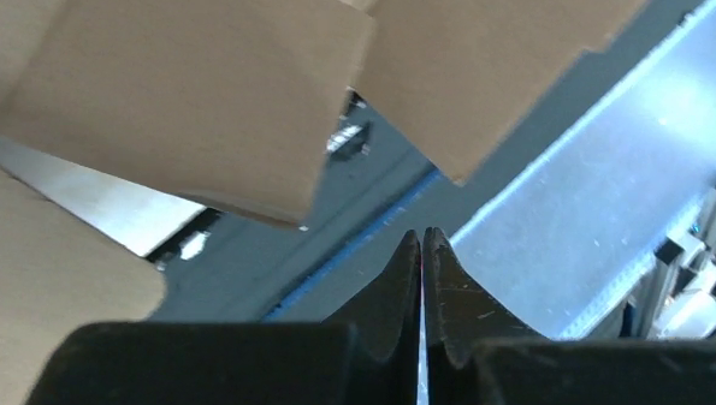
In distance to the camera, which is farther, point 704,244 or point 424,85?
point 704,244

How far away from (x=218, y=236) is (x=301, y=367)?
158 mm

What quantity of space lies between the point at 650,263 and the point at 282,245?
0.583m

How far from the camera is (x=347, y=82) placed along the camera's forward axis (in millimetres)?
118

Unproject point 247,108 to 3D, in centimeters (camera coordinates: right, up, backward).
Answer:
(-2.3, 2.0, -11.1)

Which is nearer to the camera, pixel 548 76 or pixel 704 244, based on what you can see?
pixel 548 76

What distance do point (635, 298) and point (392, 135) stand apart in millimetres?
703

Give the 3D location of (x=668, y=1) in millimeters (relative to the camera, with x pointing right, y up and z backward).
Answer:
(170, 111, -260)

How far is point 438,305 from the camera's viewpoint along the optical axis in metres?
0.088

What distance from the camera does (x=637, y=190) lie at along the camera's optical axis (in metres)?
0.421

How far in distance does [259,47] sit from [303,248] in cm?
11.3

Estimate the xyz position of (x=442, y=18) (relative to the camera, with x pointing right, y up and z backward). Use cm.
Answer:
(2.6, 5.7, -15.7)

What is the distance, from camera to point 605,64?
0.854 ft

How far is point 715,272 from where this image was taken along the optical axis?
0.817 meters

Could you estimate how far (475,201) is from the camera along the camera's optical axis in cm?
26.8

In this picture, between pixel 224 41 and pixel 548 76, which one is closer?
pixel 224 41

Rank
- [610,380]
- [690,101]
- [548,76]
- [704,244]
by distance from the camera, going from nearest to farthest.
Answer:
[610,380], [548,76], [690,101], [704,244]

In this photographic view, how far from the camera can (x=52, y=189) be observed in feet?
0.470

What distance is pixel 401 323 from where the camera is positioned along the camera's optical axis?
8.2 centimetres

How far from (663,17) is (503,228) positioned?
5.98 inches

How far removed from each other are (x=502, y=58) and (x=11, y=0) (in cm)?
12.0

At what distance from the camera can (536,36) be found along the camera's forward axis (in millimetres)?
151

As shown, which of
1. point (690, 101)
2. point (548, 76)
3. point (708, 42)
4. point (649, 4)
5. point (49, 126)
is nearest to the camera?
point (49, 126)
